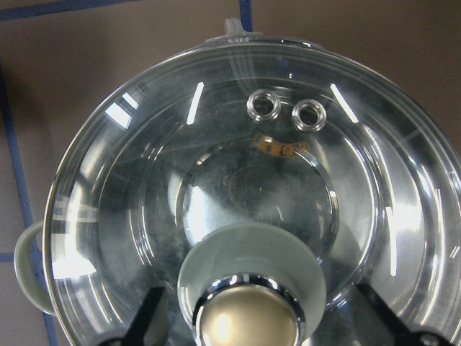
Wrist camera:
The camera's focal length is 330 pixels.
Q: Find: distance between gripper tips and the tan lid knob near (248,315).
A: That's about 0.029 m.
